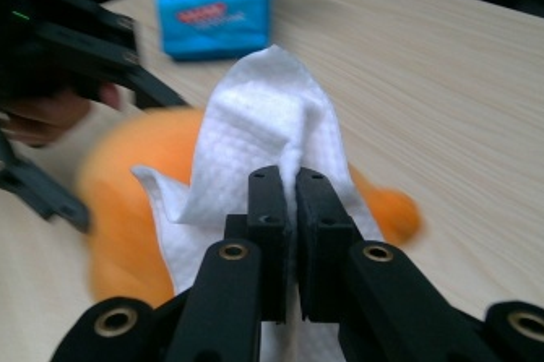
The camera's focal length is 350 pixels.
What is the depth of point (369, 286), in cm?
5.8
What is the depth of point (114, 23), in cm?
18.0
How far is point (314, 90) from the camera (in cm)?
14.5
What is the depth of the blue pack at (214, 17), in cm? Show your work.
Actual span ≈ 10.8 cm
Edge pixels: (159, 17), (268, 17)
Span in the image = 268 - 159 = 109 px
Depth = focal length × actual span / span in the image = 350 × 10.8 / 109 = 34.7 cm
